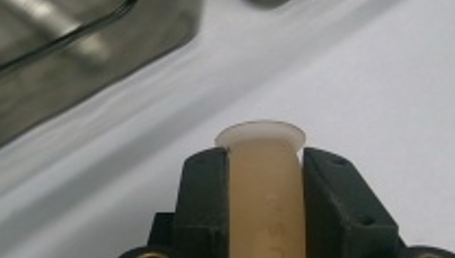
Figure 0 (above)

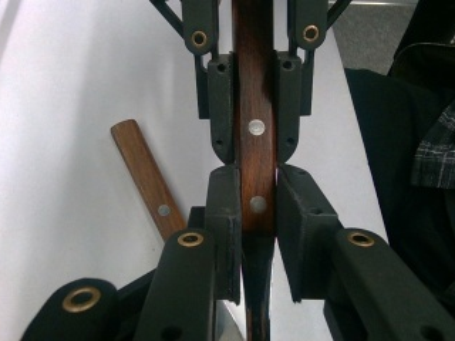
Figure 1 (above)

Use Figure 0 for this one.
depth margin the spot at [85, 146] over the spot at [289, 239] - 0.07 meters.
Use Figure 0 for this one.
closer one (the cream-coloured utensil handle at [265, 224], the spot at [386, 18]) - The cream-coloured utensil handle at [265, 224].
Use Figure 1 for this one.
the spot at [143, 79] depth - 0.21 meters.
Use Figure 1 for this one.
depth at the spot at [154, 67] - 0.21 meters.
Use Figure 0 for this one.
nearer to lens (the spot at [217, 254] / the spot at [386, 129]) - The spot at [217, 254].
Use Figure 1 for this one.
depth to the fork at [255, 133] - 0.09 meters.
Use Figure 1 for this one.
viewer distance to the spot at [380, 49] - 0.92 meters.
